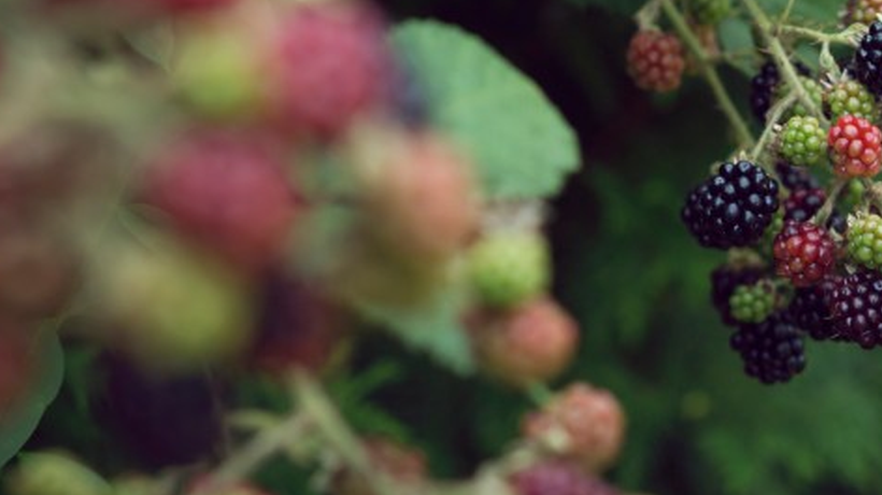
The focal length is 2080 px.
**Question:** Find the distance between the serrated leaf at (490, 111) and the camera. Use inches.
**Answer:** 12.3 inches

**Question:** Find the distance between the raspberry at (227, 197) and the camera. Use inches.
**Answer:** 10.1 inches

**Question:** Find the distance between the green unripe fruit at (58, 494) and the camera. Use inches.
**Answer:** 12.8 inches

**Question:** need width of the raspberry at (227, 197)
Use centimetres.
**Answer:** 1.9 centimetres

